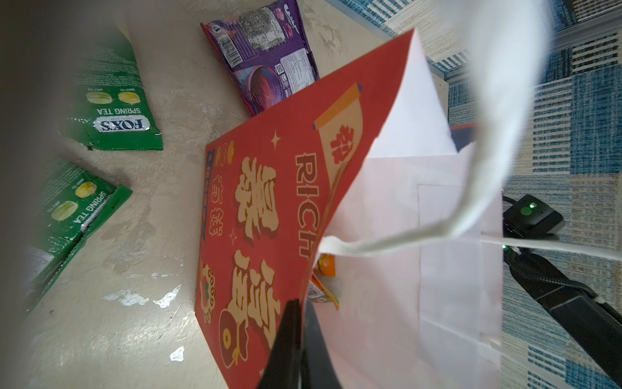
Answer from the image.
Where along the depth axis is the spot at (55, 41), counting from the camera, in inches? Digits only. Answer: 7.5
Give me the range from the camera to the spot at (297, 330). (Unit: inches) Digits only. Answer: 2.9
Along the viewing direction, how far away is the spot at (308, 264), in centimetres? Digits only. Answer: 9.8
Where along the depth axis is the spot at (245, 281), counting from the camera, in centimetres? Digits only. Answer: 15.4
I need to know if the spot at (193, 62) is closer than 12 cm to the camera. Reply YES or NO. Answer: NO
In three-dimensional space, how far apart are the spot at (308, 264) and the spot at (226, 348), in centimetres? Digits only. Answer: 12.6
